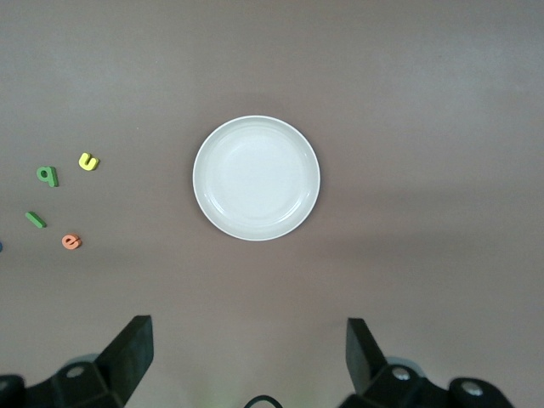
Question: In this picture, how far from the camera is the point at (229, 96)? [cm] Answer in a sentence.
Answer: Measured from the camera, the point at (229, 96) is 50.5 centimeters away.

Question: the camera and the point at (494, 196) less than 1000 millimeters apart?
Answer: Yes.

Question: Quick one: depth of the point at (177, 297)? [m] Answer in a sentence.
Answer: From the viewpoint of this photo, the point at (177, 297) is 0.585 meters away.

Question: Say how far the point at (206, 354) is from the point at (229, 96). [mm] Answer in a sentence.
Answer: Measured in 3D, the distance from the point at (206, 354) to the point at (229, 96) is 464 millimeters.

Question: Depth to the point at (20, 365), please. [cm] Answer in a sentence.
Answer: Relative to the camera, the point at (20, 365) sits at a depth of 61.1 centimeters.

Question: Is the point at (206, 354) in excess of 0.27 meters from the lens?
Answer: Yes.

